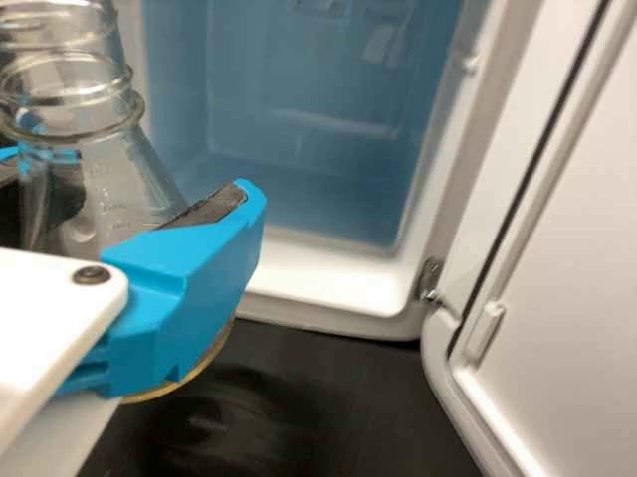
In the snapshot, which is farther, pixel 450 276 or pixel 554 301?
pixel 450 276

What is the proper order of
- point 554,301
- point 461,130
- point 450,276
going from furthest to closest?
1. point 450,276
2. point 461,130
3. point 554,301

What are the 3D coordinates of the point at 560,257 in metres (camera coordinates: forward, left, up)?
(0.181, -0.102, -0.008)

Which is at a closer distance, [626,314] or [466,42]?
[626,314]

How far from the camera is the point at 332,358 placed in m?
0.285

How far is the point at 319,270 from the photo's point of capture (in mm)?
318

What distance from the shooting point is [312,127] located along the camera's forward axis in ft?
1.417

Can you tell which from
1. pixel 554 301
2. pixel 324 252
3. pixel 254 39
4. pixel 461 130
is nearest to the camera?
pixel 554 301

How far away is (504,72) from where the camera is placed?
203 millimetres

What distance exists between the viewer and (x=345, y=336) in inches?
11.91

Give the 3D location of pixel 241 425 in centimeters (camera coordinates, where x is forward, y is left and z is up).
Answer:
(23.7, 4.0, -10.2)

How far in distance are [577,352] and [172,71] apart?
37.5 centimetres

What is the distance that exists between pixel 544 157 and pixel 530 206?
0.070 feet

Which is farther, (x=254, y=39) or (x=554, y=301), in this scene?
(x=254, y=39)

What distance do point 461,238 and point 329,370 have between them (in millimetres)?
116

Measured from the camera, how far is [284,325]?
303 mm

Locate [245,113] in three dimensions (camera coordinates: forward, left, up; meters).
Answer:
(0.430, 0.069, 0.124)

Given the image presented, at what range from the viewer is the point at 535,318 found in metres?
0.196

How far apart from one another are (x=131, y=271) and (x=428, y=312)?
22.5 centimetres

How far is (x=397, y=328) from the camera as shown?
11.46 inches

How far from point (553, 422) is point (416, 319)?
0.106 meters

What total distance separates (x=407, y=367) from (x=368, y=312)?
4.4 centimetres

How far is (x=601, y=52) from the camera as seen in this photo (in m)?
0.156
